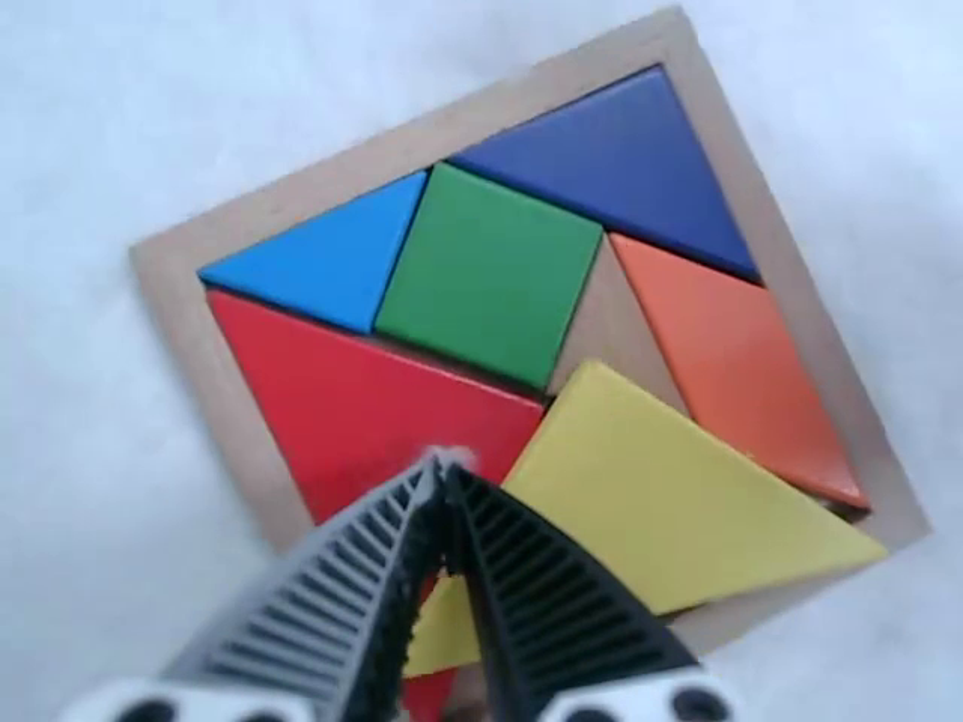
Prompt: Planning a pinch grasp on the green square: how wide is it?
Response: 3.5 cm

Prompt: Checking: how far is the dark blue triangle at (617, 151) from my camera right now?
Response: 13.5 cm

Prompt: From this vantage point, how far off is the red triangle at (361, 406)?
Response: 12.9 cm

Prompt: What's the distance from my viewpoint to the square wooden tray?
Response: 13.0 cm

Prompt: Estimate how far from the lens the light blue triangle at (324, 263) is.
Response: 12.9 cm

